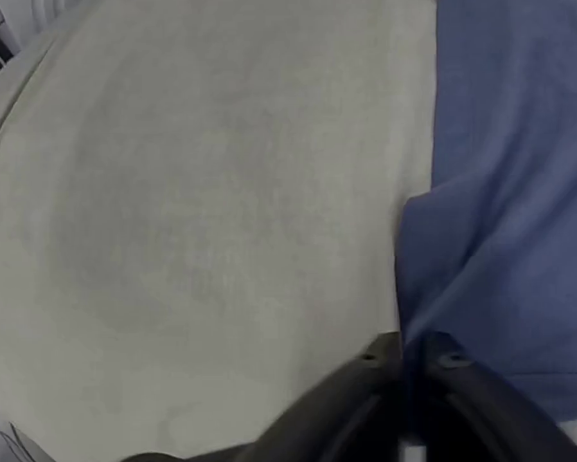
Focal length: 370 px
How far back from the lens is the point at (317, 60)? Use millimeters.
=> 227 mm
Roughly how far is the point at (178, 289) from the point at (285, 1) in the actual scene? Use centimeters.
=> 27.1 cm
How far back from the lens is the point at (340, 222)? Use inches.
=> 6.1 in
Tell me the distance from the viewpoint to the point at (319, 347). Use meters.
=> 0.133 m
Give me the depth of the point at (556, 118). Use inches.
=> 5.4 in
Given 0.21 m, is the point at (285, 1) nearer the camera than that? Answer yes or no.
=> no
